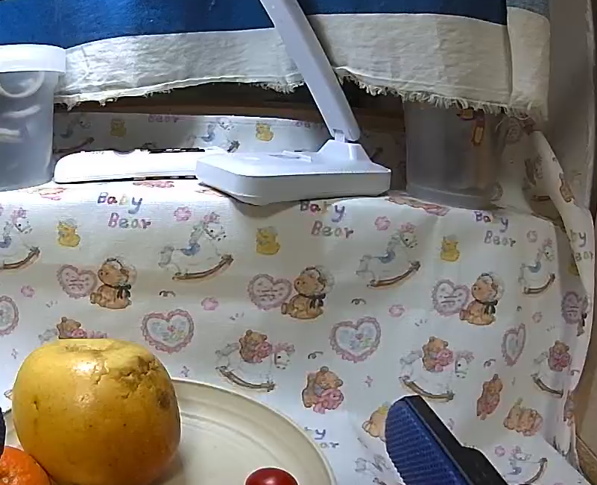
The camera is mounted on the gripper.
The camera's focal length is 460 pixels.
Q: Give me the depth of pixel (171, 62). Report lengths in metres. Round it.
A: 0.33
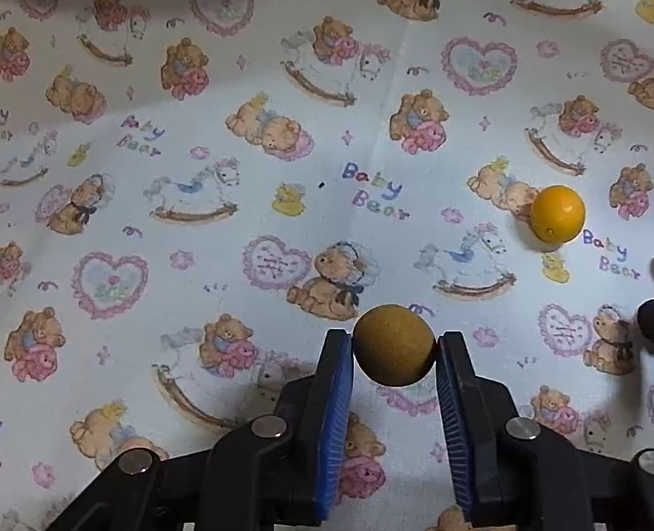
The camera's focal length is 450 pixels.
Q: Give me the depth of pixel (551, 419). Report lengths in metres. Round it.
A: 0.16
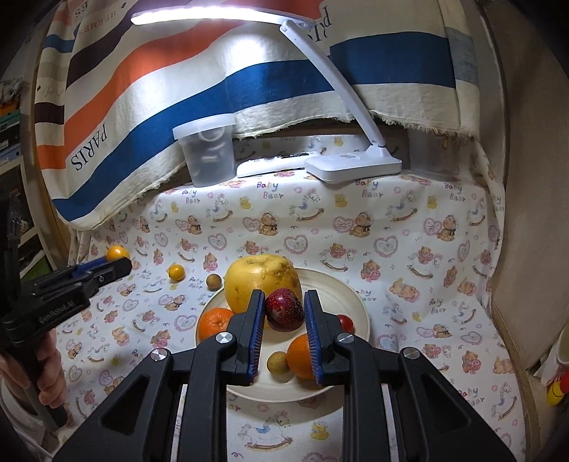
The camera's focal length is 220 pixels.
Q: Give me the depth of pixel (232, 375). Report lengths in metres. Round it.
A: 0.06
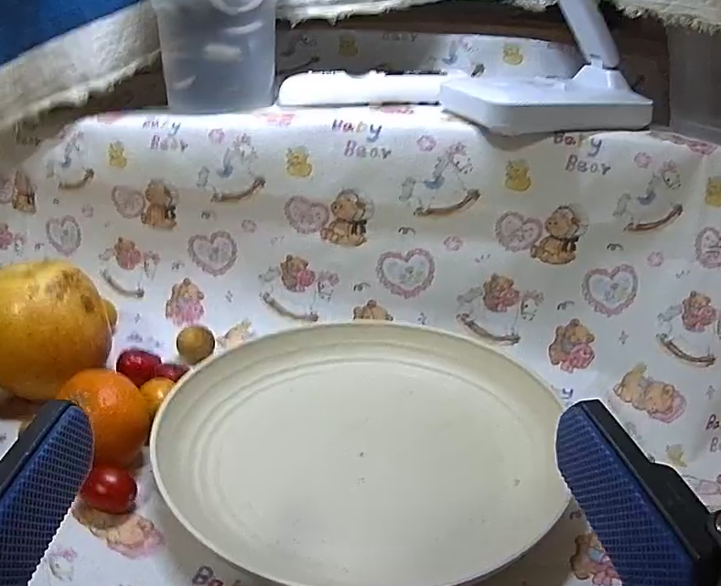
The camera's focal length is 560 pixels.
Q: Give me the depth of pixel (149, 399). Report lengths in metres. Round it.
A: 0.27
